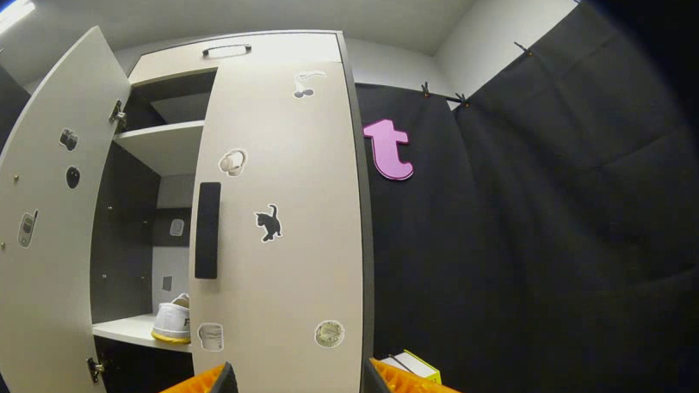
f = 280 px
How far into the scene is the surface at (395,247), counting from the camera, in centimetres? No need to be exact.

88

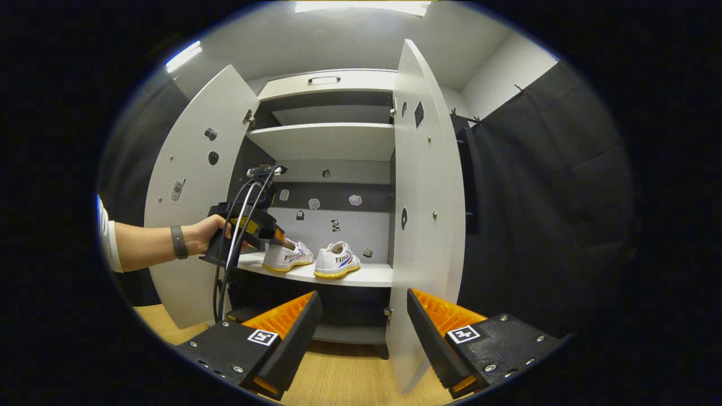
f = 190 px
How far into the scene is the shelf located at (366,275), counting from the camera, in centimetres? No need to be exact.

46

